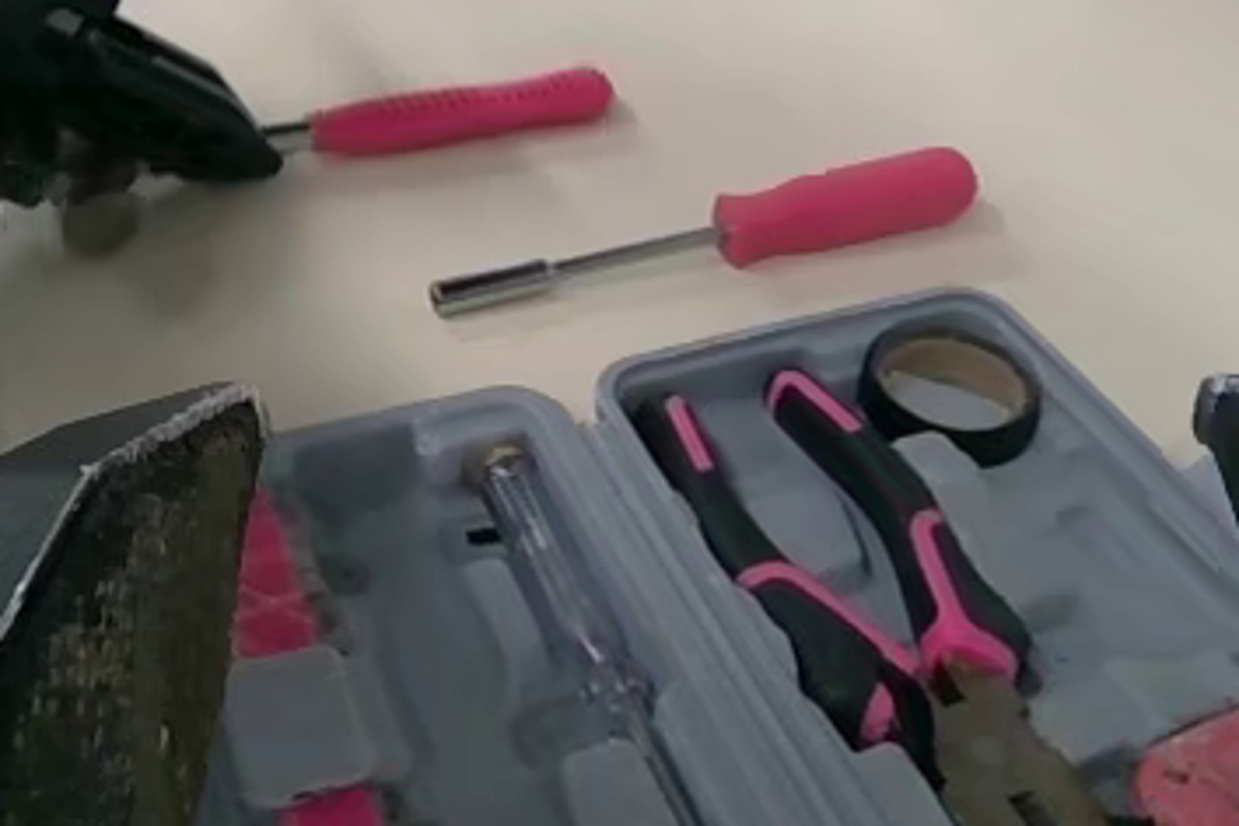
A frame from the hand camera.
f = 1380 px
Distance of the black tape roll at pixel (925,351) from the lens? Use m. 0.340 m
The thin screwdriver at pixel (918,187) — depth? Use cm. 39.7 cm
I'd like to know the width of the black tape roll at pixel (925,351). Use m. 0.041 m
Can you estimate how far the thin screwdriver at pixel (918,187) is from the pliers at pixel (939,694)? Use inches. 7.0 in
